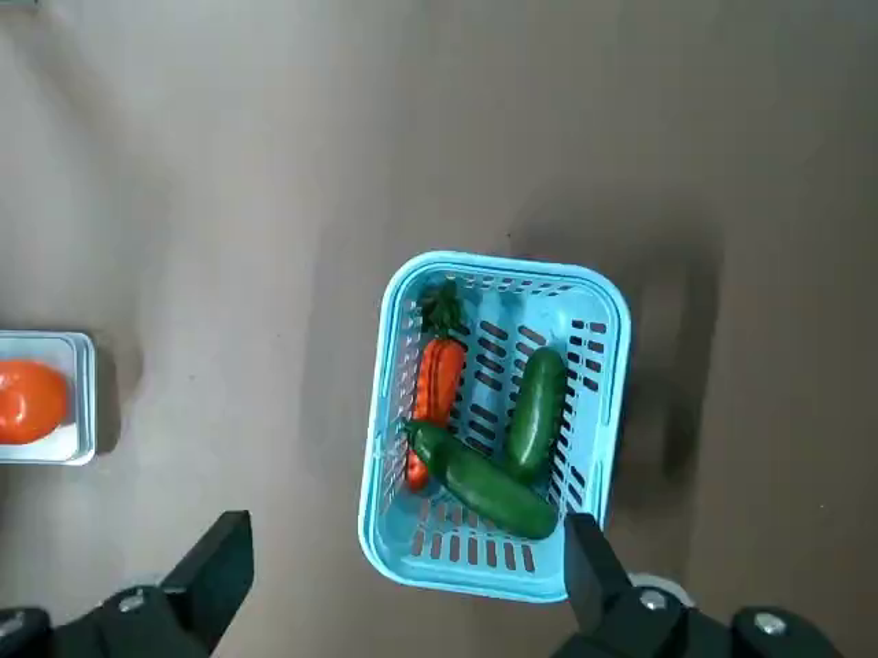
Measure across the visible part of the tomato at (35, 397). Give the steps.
True span ≈ 7.8 cm
Edge pixels: (35, 362), (35, 440)
Span in pixels = 440 − 362 = 78 px
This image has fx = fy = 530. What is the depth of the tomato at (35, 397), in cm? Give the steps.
Depth = focal length × true span / span in pixels = 530 × 7.8 / 78 = 53.0 cm
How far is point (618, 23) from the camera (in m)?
0.556
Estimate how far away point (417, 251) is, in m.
0.577
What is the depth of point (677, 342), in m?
0.567
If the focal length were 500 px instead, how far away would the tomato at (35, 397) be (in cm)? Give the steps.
Depth = focal length × true span / span in pixels = 500 × 7.8 / 78 = 50.0 cm
